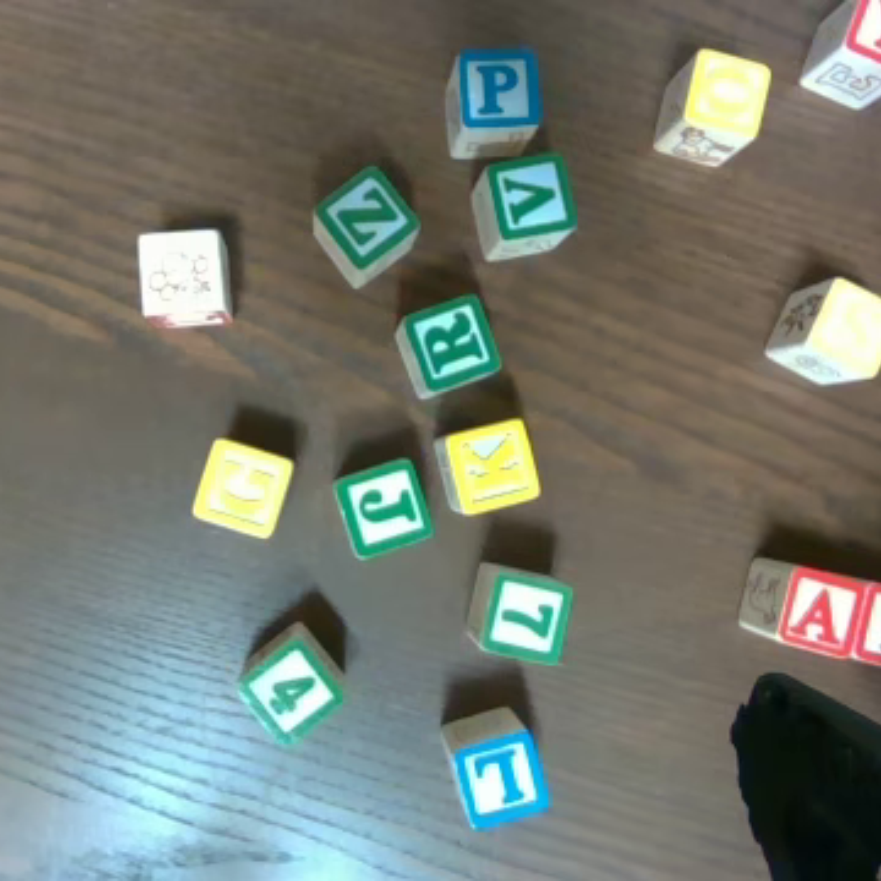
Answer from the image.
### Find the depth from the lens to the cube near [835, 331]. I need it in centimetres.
29.8 cm

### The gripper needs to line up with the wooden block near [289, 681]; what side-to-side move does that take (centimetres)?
Left by 2.0 cm

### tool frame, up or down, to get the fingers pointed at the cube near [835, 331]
Down

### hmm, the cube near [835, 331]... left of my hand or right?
Right

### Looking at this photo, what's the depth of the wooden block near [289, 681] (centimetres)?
28.7 cm

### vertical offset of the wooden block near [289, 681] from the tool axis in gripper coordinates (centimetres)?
Down by 13.2 cm

